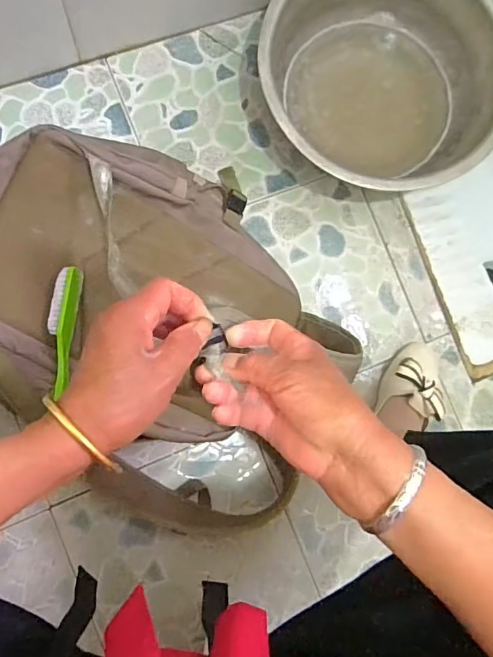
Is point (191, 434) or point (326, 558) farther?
point (326, 558)

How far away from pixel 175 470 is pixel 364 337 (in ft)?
1.125

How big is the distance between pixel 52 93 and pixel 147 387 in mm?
610

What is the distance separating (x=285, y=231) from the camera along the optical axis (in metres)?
0.740

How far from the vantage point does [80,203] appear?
64.9 cm

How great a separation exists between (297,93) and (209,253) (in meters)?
0.292

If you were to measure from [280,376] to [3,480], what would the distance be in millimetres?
163

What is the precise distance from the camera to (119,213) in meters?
0.668

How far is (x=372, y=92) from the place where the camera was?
761 mm

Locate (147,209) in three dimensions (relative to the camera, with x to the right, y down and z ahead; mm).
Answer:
(-141, -169, 676)

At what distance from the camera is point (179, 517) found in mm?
669

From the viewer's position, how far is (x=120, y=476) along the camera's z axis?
66.2cm

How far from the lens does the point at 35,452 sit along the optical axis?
0.241 m

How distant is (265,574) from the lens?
2.253ft

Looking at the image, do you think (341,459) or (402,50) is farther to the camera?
(402,50)

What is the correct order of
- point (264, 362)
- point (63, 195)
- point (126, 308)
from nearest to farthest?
point (126, 308) → point (264, 362) → point (63, 195)

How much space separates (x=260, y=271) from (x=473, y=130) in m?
0.383

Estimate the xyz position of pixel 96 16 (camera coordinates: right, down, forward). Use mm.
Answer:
(-204, -423, 645)

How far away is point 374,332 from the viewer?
746 millimetres

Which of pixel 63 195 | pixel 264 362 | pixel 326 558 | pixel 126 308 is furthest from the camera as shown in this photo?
pixel 326 558

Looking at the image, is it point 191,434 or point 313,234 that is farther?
point 313,234

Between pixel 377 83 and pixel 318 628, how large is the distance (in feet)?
2.443

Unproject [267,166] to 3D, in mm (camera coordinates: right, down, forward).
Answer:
(32, -249, 743)
